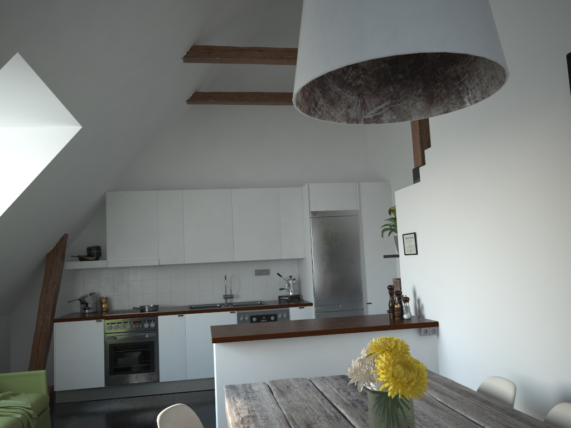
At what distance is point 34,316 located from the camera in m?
6.08

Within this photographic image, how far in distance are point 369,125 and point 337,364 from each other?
163 inches

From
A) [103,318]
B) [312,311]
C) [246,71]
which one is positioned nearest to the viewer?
[103,318]

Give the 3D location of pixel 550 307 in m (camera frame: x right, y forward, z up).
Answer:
(1.34, 2.51, -0.48)

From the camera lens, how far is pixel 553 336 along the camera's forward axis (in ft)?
8.15

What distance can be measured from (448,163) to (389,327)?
49.7 inches

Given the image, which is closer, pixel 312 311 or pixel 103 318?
pixel 103 318

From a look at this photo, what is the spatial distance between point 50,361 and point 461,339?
4.98 meters

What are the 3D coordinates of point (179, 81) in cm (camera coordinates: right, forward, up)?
(-116, 543, 146)

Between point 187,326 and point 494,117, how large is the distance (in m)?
4.05

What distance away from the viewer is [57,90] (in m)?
3.26

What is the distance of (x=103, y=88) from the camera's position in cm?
386

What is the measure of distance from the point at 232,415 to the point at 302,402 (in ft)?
1.08

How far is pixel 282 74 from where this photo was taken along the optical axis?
694 centimetres

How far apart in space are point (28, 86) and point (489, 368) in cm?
337

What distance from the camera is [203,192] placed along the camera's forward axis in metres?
6.12

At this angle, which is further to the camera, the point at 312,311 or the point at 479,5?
the point at 312,311

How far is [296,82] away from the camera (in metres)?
1.59

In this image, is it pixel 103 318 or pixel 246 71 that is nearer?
pixel 103 318

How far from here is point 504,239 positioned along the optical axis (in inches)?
113

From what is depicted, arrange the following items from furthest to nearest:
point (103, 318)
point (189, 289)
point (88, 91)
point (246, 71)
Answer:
1. point (246, 71)
2. point (189, 289)
3. point (103, 318)
4. point (88, 91)

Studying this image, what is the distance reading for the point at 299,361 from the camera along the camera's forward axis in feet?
11.7

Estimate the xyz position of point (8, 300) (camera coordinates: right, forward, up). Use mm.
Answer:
(-3126, 5583, -979)
